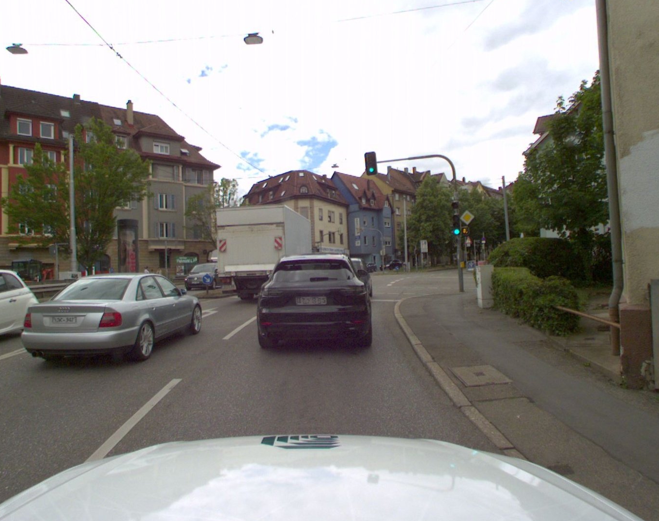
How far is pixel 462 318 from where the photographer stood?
34.2ft

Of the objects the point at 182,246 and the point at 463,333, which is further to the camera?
the point at 182,246

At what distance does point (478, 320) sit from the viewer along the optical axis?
32.8ft

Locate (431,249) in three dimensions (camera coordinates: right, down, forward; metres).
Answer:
(13.34, -1.52, 64.65)

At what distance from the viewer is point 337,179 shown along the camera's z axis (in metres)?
79.3

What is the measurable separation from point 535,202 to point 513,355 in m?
11.3

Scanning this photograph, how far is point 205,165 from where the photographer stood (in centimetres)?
5528

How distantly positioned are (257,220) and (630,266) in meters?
12.8

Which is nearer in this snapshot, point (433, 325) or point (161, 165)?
point (433, 325)

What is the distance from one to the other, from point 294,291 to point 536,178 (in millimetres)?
11214

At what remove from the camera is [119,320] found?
652 centimetres

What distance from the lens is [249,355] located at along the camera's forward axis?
300 inches

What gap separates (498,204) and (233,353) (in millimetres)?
78592

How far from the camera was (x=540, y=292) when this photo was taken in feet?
27.2

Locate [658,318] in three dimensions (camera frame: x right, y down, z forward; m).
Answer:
(3.36, 0.59, 5.13)

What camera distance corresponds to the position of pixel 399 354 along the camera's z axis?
24.7ft

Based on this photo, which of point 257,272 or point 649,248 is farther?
point 257,272

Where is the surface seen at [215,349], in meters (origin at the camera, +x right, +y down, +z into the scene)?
(-2.04, 1.54, 8.11)

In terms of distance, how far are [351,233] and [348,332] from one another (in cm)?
7069

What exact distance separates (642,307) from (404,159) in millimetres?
16227

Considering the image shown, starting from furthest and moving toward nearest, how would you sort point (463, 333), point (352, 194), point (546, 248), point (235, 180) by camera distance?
point (352, 194), point (235, 180), point (546, 248), point (463, 333)

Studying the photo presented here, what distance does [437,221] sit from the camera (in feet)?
207

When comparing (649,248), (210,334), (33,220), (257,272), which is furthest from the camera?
(33,220)
